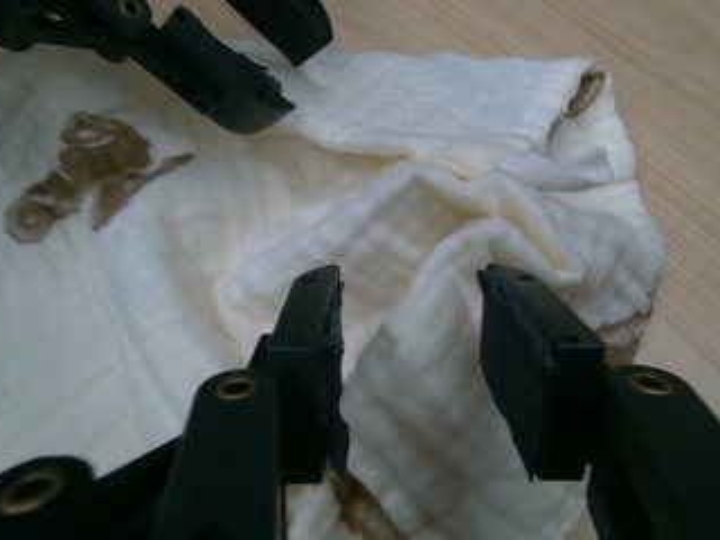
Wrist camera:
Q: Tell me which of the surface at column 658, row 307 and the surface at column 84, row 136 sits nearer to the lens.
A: The nearer one is the surface at column 658, row 307.
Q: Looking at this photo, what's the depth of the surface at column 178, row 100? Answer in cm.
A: Estimated at 20.1 centimetres.
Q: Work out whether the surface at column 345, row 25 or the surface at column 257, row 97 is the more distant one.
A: I'd go with the surface at column 345, row 25.
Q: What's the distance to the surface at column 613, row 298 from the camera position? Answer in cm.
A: 13.0 centimetres, roughly.
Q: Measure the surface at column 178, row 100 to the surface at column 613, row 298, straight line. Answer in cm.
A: Roughly 17.6 centimetres.
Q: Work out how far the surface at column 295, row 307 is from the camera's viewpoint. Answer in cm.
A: Around 8.2 centimetres.
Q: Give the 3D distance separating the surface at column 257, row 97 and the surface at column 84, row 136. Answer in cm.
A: Roughly 9.2 centimetres in a straight line.
